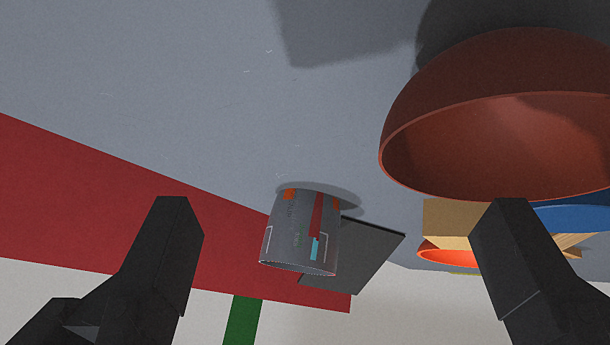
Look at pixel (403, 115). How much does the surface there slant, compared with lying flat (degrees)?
around 88°
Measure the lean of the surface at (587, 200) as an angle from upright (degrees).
around 0°
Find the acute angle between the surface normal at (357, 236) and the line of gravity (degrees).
around 39°
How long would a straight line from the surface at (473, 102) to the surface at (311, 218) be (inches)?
around 9.5 in
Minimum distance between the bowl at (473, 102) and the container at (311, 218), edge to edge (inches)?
around 6.6 in
